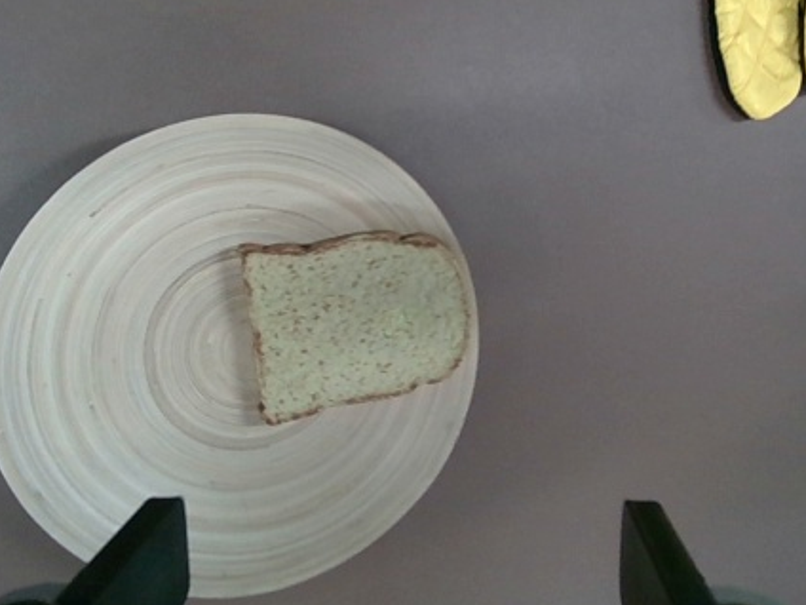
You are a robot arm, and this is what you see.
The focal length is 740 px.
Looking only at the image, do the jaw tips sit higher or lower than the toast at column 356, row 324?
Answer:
Lower
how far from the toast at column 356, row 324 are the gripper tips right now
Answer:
About 33 centimeters
